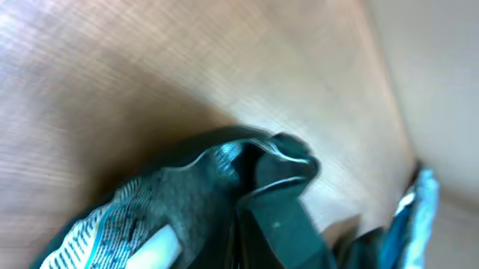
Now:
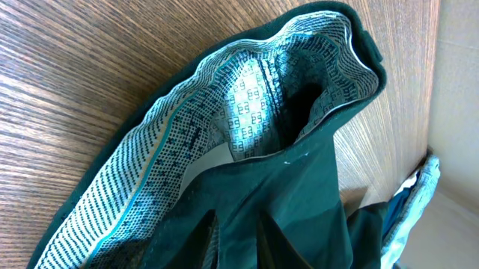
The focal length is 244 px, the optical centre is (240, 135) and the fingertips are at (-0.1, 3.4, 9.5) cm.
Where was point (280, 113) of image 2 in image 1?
[224, 179]
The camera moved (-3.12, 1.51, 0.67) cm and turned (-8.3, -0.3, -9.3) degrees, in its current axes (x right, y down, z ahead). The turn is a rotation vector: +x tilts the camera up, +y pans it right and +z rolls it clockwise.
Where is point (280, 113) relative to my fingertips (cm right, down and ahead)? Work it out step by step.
Match in image 1: (224, 179)
Lens distortion: small
With the camera's turn undone = (224, 179) rotated by (8.3, 0.3, 9.3) degrees = (222, 140)
Parallax in x = 222 - 280 = -58 px
Pixels from centre = 222 - 240 = -18 px
Depth = (focal length · move right - pixels from centre · move ahead) / parallax = (244 · (-3.12) - (-18) · 0.67) / (-58) = (-761.28 - (-12.06)) / (-58) = -749.22 / (-58) = 12.9 cm
Right of the camera = (x - centre x) · depth / focal length = (280 - 240) · 12.9 / 244 = 2.1 cm
Down from the camera = (y - centre y) · depth / focal length = (113 - 135) · 12.9 / 244 = -1.2 cm
Offset = (right, down, depth) - fingertips = (2.1, -1.2, 12.9) - (-0.1, 3.4, 9.5) = (2.2, -4.6, 3.4) cm
If I closed now, would that point be between the fingertips? no
